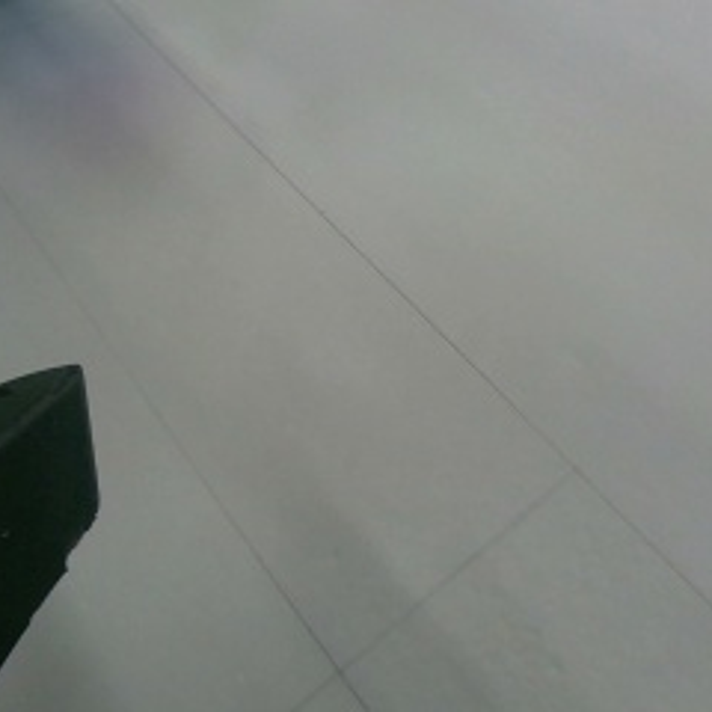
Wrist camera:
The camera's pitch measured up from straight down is 30 degrees.
